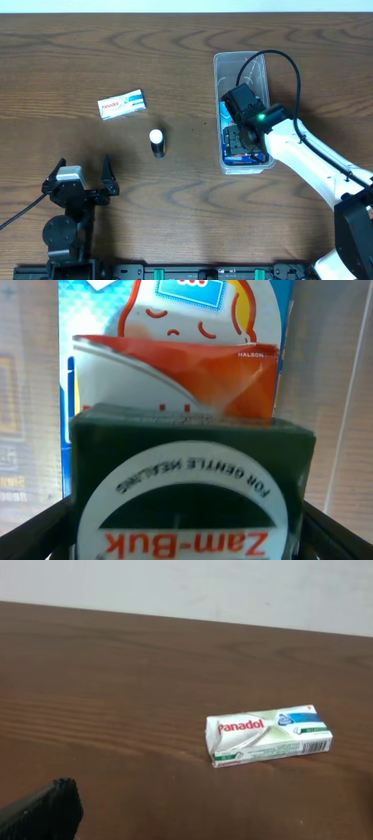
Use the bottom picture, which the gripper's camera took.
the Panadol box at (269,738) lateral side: Right.
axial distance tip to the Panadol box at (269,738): 187 mm.
